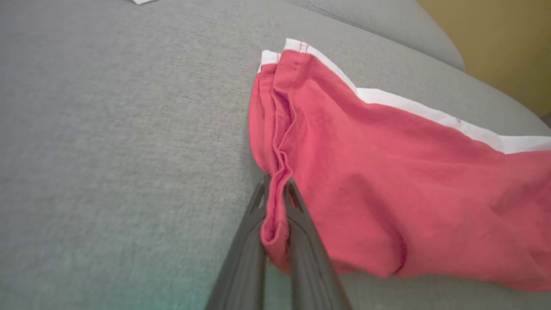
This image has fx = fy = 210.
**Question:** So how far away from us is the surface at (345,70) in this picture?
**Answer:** 209 mm

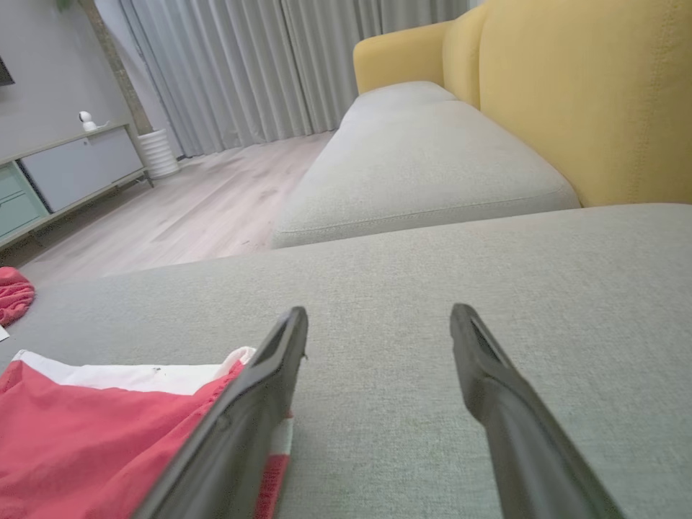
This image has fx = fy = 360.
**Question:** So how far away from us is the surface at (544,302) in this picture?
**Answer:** 261 mm

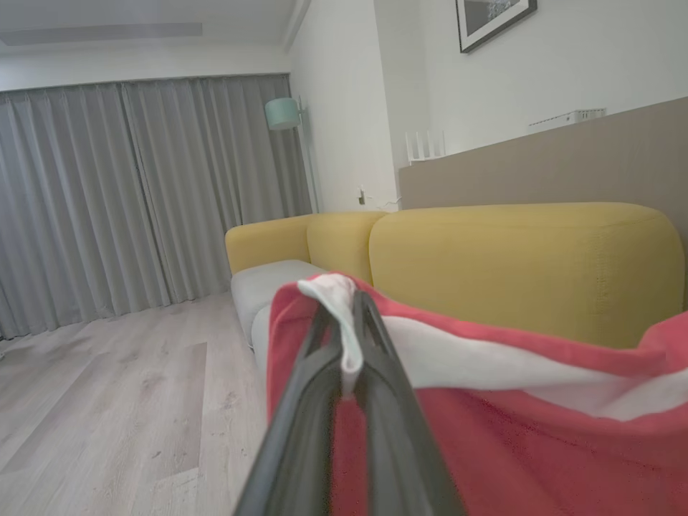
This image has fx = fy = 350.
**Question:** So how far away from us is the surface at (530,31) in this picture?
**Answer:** 1367 mm

